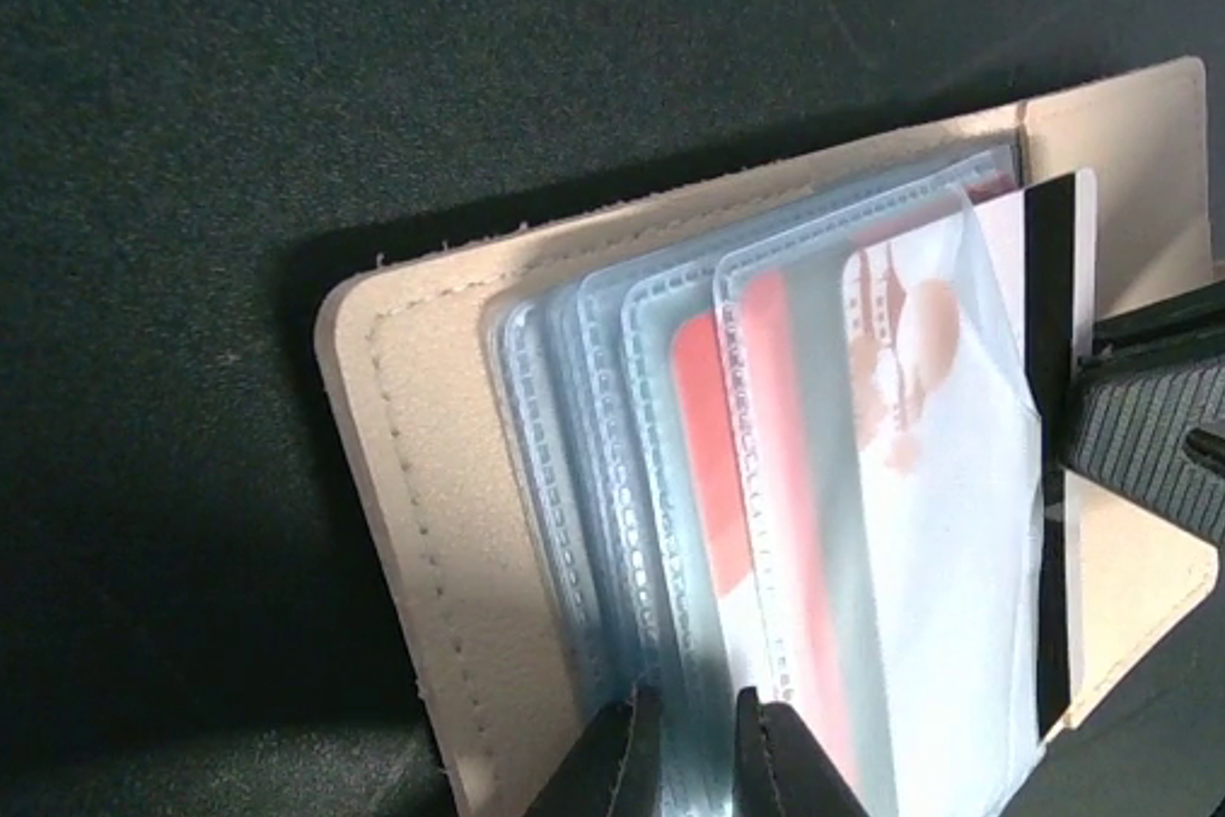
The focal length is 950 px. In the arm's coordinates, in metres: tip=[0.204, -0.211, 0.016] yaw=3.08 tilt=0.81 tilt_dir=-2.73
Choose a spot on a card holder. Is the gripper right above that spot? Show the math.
Card holder: at (402, 329)
Going straight down, the gripper lands at: (697, 751)
Error right in the picture ≈ -0.028 m
Error up in the picture ≈ 0.042 m
Picture right, in the arm's axes = (cos(yaw), sin(yaw)) = (cos(3.08), sin(3.08)) = (-0.998, 0.062)
Picture up, in the arm's axes = (-sin(yaw), cos(yaw)) = (-0.062, -0.998)
Move = error right × picture right + error up × picture up = -0.028 × (-0.998, 0.062) + 0.042 × (-0.062, -0.998) = (0.025, -0.044) m
Target = tip + move = (0.204, -0.211) + (0.025, -0.044) = (0.229, -0.255) m
Distance to move = √(0.025² + (-0.044)²) = 0.051 m
Lined up (within 0.02 m)? 0.051 ≥ 0.02, so no
